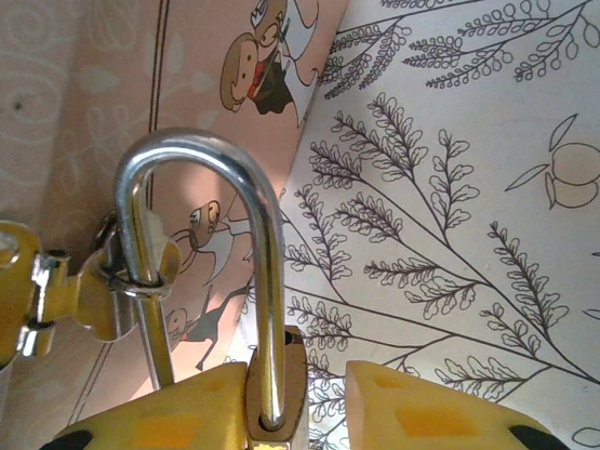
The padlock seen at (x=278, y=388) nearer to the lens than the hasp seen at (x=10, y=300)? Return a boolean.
False
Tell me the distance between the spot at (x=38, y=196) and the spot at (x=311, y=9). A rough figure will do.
Approximately 69 millimetres.
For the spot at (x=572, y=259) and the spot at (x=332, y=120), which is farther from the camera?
The spot at (x=332, y=120).
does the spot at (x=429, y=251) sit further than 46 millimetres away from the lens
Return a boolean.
True
